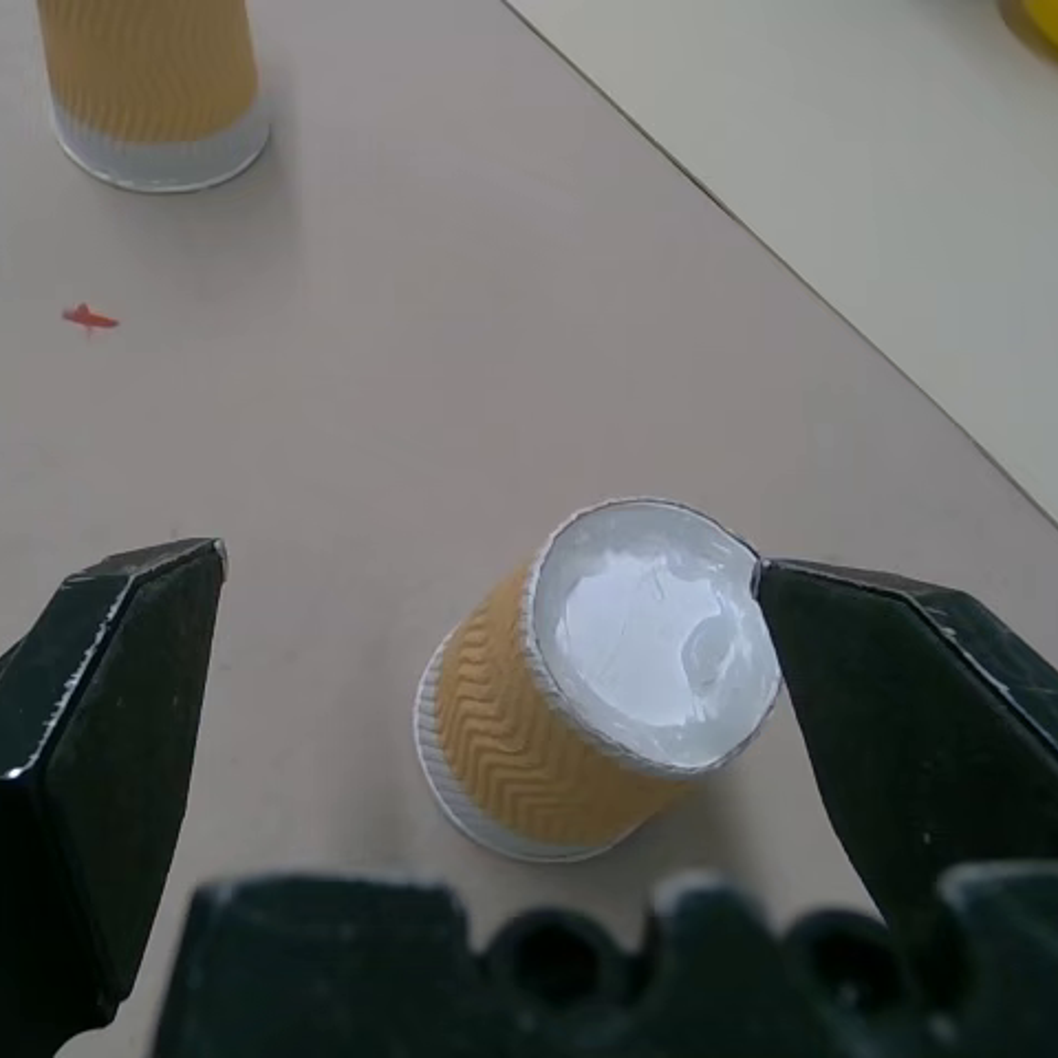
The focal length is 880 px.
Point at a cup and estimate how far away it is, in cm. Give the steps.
Position in the image: (157, 104)
Edges: (51, 95), (258, 95)
Size in the image = 258 - 51 = 207 px
True size: about 6.4 cm
Depth = focal length * true size / size in the image = 880 * 6.4 / 207 = 27.2 cm
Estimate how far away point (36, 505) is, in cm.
23.6
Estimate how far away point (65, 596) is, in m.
0.072
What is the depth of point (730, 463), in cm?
27.8
